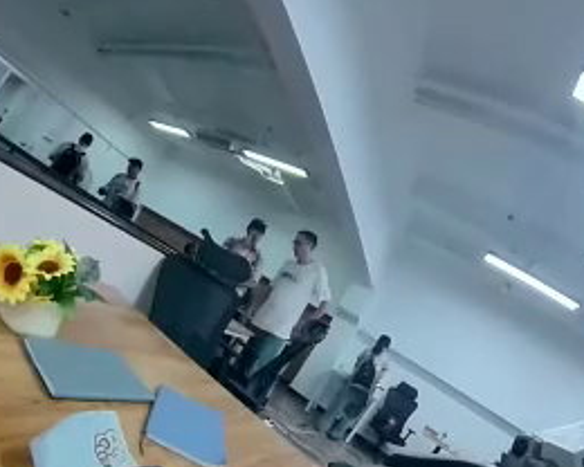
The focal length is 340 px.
Tell which is farther away: the point at (243, 50) or the point at (329, 66).
=> the point at (243, 50)
Tell me the distance from the viewpoint to the point at (115, 387).
=> 0.49 m
Please tell me the depth of the point at (484, 108) as seen from the camera.
=> 2.75 m
How far does the point at (254, 147) lie from the point of view of this shot?
=> 5.26 m
For this photo, is the point at (459, 72) or the point at (12, 160) closer to the camera?
=> the point at (12, 160)
What distance is there between the point at (243, 50) and the point at (12, 160)?
=> 3.49 m
How much is the distance from the point at (329, 66) to the point at (115, 387)?
=> 1.94 m
